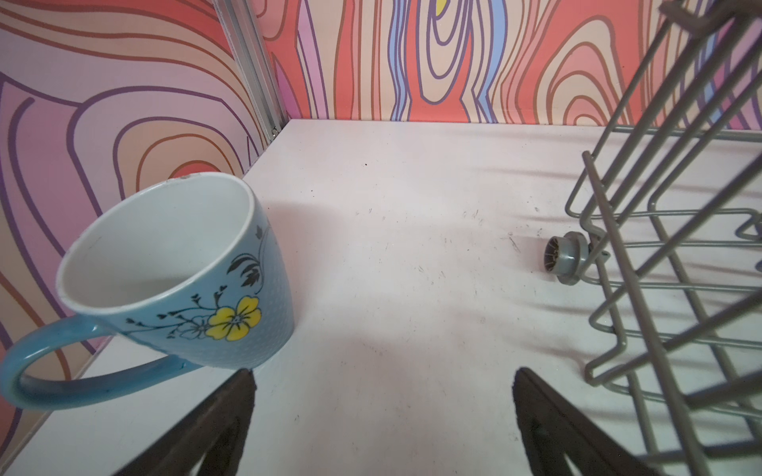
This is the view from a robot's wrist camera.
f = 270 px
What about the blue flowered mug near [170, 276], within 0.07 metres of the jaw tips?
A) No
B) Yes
A)
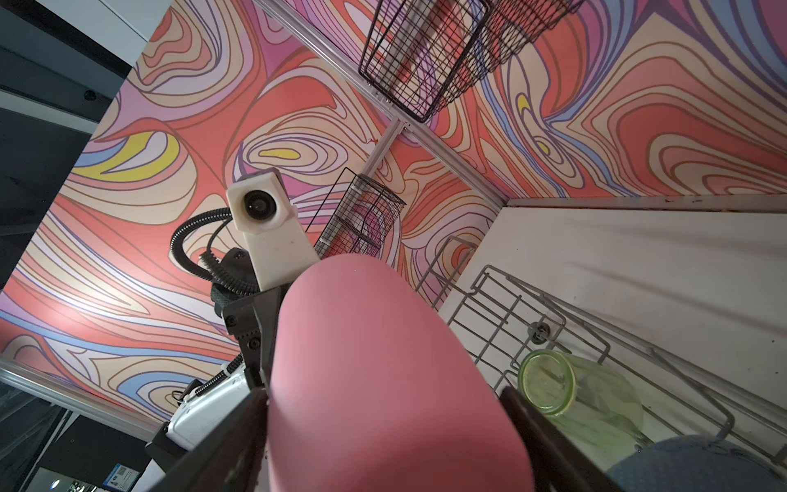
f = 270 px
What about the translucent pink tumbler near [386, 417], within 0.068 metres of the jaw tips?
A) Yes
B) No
A)
